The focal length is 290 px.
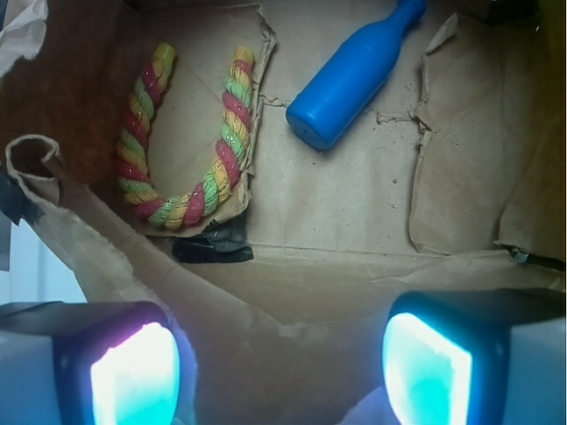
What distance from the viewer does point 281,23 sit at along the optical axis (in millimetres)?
191

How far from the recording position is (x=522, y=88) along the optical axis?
0.155m

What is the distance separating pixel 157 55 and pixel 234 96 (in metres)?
0.068

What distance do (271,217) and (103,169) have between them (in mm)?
109

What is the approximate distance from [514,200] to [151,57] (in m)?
0.242

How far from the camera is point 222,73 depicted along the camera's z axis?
0.192m

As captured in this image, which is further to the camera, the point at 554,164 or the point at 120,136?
the point at 120,136

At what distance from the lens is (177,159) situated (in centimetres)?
18.6

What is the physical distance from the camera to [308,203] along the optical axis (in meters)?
0.179

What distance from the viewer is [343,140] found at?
0.181 m

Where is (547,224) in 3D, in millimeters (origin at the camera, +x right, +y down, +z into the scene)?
(142, 4, 136)

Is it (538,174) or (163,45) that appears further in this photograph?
(163,45)

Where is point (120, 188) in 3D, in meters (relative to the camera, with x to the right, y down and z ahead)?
(-0.094, -0.018, 0.181)

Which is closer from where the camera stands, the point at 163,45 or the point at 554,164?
the point at 554,164

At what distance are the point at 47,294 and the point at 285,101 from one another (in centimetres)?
21.3

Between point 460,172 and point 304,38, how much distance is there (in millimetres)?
130

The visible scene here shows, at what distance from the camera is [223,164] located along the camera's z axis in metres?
0.163

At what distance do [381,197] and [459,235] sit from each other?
0.050 meters

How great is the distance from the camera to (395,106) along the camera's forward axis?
6.93 inches

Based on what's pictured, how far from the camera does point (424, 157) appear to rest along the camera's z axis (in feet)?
0.568

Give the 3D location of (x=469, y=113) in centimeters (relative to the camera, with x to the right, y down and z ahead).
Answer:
(12.0, -6.2, 16.7)
